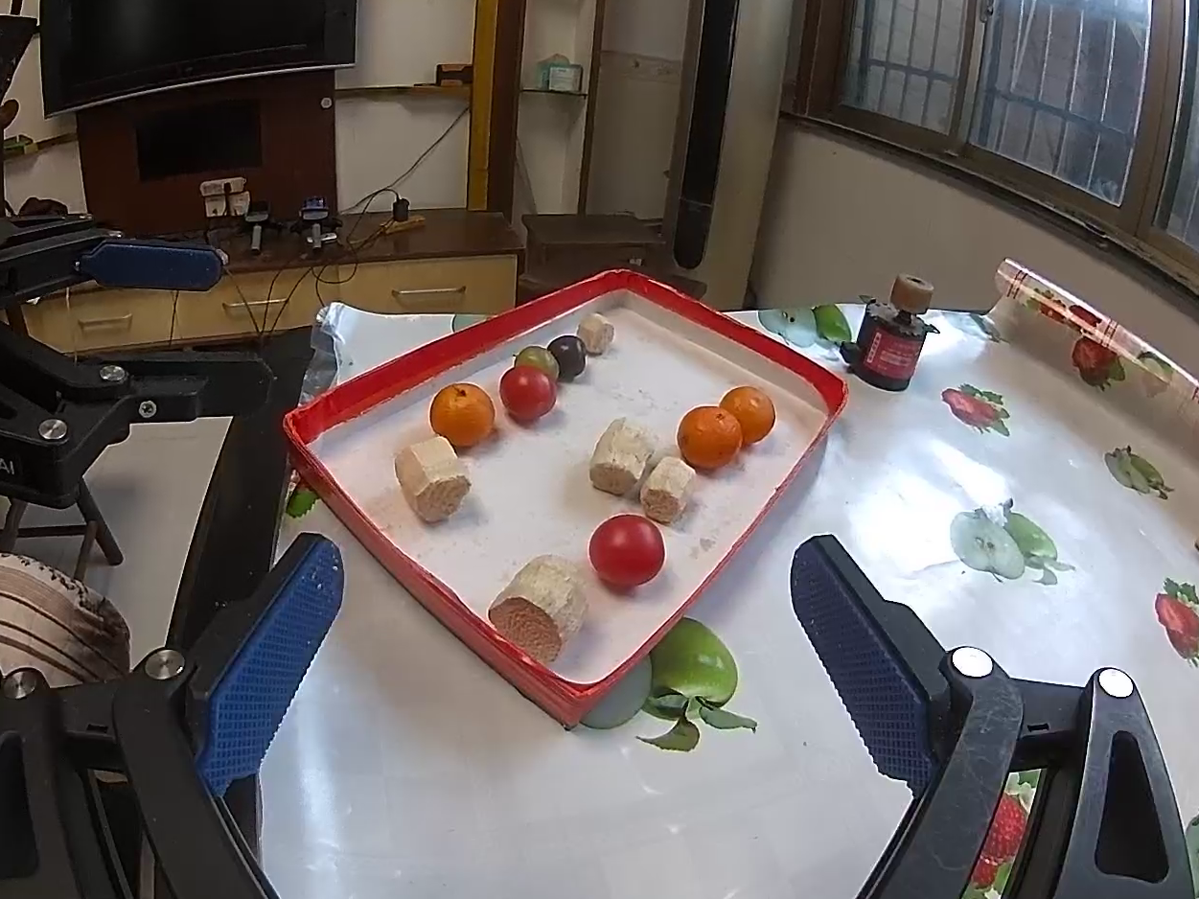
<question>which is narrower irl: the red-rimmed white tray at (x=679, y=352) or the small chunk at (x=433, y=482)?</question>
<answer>small chunk</answer>
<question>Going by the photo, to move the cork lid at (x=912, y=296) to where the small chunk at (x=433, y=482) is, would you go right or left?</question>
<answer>left</answer>
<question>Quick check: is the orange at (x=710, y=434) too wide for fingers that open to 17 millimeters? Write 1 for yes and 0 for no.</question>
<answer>1</answer>
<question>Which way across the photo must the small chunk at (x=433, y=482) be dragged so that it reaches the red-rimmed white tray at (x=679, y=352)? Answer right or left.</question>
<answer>right</answer>
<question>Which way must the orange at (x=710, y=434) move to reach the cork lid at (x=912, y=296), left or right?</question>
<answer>right</answer>
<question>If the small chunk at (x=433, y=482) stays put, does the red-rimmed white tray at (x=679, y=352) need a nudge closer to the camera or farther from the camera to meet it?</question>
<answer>closer</answer>
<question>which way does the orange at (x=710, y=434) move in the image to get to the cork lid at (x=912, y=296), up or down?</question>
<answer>up</answer>
